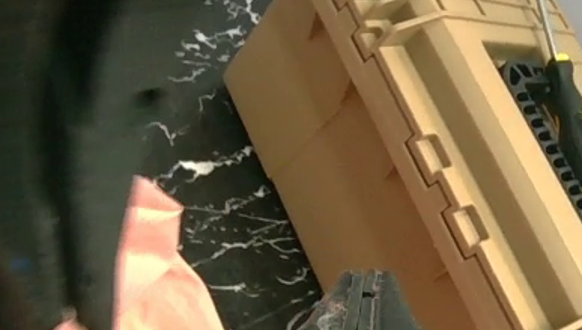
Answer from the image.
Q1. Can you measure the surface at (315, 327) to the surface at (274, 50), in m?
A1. Roughly 0.423 m

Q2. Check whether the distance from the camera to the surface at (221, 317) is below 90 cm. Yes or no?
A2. Yes

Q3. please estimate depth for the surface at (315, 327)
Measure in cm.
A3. Roughly 10.6 cm

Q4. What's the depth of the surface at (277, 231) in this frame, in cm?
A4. Roughly 53.1 cm

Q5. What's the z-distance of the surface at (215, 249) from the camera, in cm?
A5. Roughly 49.2 cm

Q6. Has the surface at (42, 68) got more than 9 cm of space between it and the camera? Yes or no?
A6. Yes

